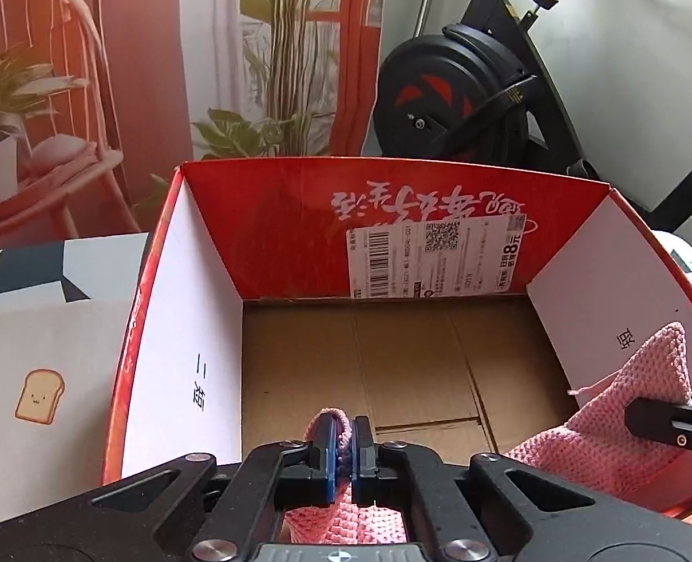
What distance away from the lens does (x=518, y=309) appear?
0.335 metres

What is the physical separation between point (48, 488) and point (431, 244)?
0.309 m

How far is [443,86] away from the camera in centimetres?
94.4

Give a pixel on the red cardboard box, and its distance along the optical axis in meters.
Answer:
(286, 222), 0.266 meters

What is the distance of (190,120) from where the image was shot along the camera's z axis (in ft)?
1.971

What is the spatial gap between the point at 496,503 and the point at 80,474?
25.9 centimetres

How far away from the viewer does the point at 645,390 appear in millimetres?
161

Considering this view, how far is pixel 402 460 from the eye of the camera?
0.328ft

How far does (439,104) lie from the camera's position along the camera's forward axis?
97.8 centimetres

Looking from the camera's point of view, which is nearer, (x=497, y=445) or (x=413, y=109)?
(x=497, y=445)

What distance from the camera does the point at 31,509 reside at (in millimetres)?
191

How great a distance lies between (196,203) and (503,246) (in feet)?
0.705

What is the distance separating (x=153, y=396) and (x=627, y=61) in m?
1.162

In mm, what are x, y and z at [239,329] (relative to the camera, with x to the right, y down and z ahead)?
(-73, 32, 285)

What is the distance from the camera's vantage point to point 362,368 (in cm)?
28.7

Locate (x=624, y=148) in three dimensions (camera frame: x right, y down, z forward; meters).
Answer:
(0.707, -0.357, 0.891)

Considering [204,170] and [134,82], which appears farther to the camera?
[134,82]

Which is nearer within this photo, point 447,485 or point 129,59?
point 447,485
